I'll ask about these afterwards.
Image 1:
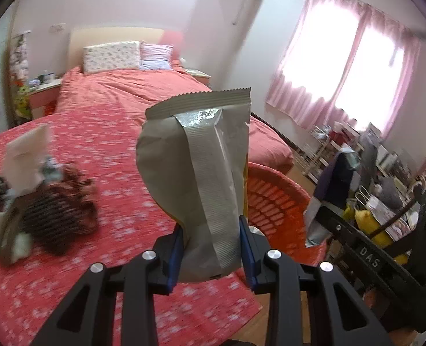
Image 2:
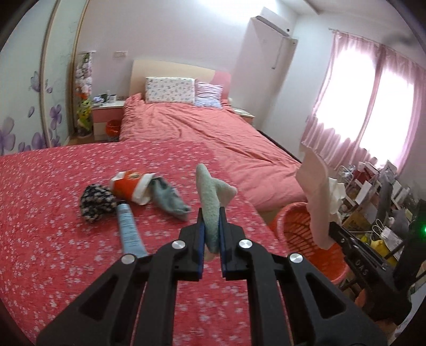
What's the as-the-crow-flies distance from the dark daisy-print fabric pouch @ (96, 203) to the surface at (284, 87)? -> Straight line: 3369 millimetres.
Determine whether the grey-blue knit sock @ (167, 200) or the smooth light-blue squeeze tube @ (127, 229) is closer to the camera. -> The smooth light-blue squeeze tube is closer to the camera.
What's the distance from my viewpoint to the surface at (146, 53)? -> 1594 millimetres or so.
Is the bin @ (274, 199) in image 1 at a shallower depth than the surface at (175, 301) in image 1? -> No.
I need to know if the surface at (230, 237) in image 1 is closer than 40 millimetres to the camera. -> No.
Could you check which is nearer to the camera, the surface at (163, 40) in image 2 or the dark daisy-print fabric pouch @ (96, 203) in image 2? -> The nearer one is the dark daisy-print fabric pouch @ (96, 203) in image 2.
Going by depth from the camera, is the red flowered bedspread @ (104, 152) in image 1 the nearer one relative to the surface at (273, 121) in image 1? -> Yes.
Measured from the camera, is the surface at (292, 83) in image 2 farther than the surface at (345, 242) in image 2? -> Yes.
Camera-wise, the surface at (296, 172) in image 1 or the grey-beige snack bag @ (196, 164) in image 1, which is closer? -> I'd say the grey-beige snack bag @ (196, 164) in image 1.
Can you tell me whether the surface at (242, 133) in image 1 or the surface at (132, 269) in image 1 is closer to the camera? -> the surface at (132, 269) in image 1
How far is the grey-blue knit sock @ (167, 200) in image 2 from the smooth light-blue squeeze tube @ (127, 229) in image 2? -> 97 millimetres or so.
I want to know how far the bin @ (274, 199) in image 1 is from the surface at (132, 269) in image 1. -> 418 millimetres
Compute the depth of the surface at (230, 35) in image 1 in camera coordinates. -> 2326 millimetres, roughly.
